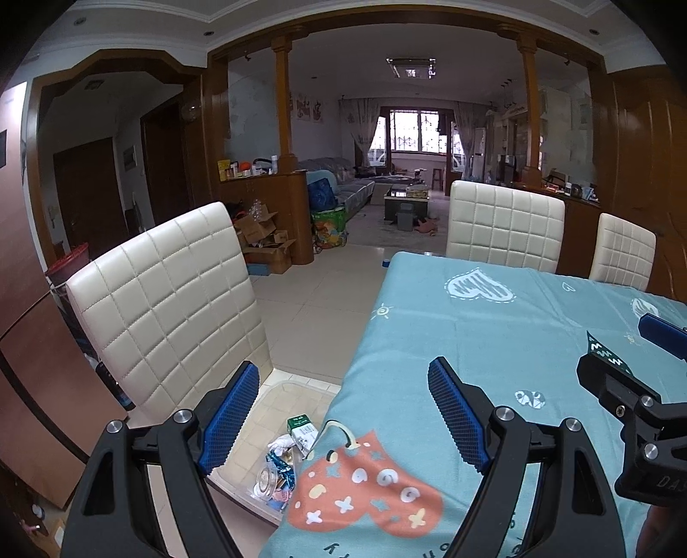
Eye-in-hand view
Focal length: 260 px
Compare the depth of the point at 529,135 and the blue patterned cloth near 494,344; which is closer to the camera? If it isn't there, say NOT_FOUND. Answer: The blue patterned cloth near 494,344.
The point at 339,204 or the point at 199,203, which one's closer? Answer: The point at 199,203.
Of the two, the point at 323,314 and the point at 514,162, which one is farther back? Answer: The point at 514,162.
